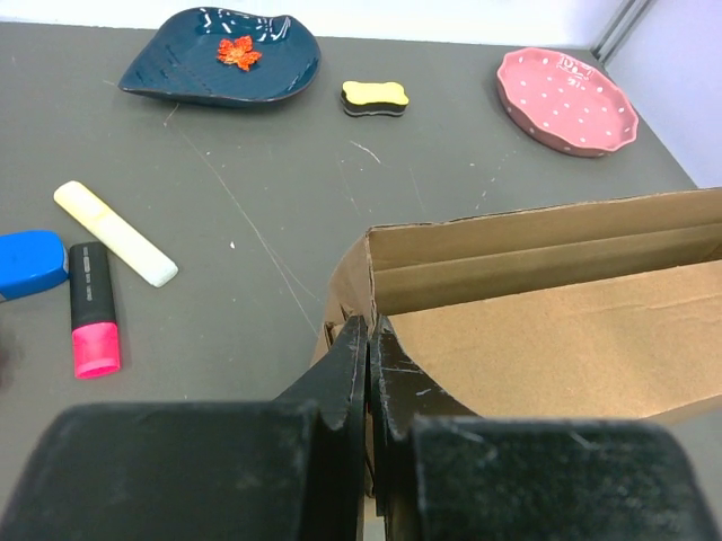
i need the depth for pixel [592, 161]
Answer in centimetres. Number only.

54.4

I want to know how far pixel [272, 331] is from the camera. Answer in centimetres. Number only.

34.1

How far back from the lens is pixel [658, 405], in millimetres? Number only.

169

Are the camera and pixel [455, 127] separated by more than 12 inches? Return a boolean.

True

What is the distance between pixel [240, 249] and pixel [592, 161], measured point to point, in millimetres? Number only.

440

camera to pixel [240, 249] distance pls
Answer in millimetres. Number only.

371

